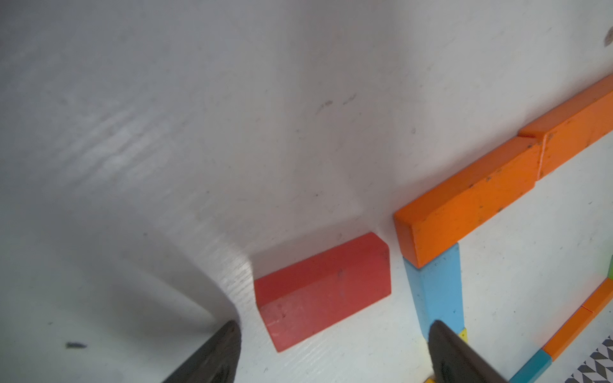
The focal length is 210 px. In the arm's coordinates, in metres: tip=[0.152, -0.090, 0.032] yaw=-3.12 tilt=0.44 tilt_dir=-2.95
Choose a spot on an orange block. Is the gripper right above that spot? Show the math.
Orange block: pixel (433, 222)
Spot straight below the gripper: (321, 318)
Offset right in the image ≈ 0.059 m
Offset up in the image ≈ 0.035 m
Image right, in the arm's axes = (cos(yaw), sin(yaw)) = (cos(-3.12), sin(-3.12)) = (-1.000, -0.022)
Image up, in the arm's axes = (-sin(yaw), cos(yaw)) = (0.022, -1.000)
Move = offset right × image right + offset up × image up = 0.059 × (-1.000, -0.022) + 0.035 × (0.022, -1.000) = (-0.058, -0.036) m
Target = tip + move = (0.152, -0.090) + (-0.058, -0.036) = (0.094, -0.126) m
Distance to move = √((-0.058)² + (-0.036)²) = 0.068 m
Lined up (within 0.02 m)? 0.068 ≥ 0.02, so no
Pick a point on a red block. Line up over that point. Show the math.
Red block: pixel (322, 289)
Spot straight below the gripper: (321, 318)
Offset right in the image ≈ 0.001 m
Offset up in the image ≈ 0.016 m
Image right, in the arm's axes = (cos(yaw), sin(yaw)) = (cos(-3.12), sin(-3.12)) = (-1.000, -0.022)
Image up, in the arm's axes = (-sin(yaw), cos(yaw)) = (0.022, -1.000)
Move = offset right × image right + offset up × image up = 0.001 × (-1.000, -0.022) + 0.016 × (0.022, -1.000) = (-0.001, -0.016) m
Target = tip + move = (0.152, -0.090) + (-0.001, -0.016) = (0.151, -0.106) m
Distance to move = √((-0.001)² + (-0.016)²) = 0.016 m
Lined up before the move (within 0.02 m)? 0.016 < 0.02, so yes
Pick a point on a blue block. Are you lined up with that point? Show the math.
Blue block: pixel (435, 281)
Spot straight below the gripper: (321, 318)
Offset right in the image ≈ 0.071 m
Offset up in the image ≈ -0.004 m
Image right, in the arm's axes = (cos(yaw), sin(yaw)) = (cos(-3.12), sin(-3.12)) = (-1.000, -0.022)
Image up, in the arm's axes = (-sin(yaw), cos(yaw)) = (0.022, -1.000)
Move = offset right × image right + offset up × image up = 0.071 × (-1.000, -0.022) + (-0.004) × (0.022, -1.000) = (-0.071, 0.002) m
Target = tip + move = (0.152, -0.090) + (-0.071, 0.002) = (0.081, -0.088) m
Distance to move = √((-0.071)² + 0.002²) = 0.071 m
Lined up (within 0.02 m)? 0.071 ≥ 0.02, so no
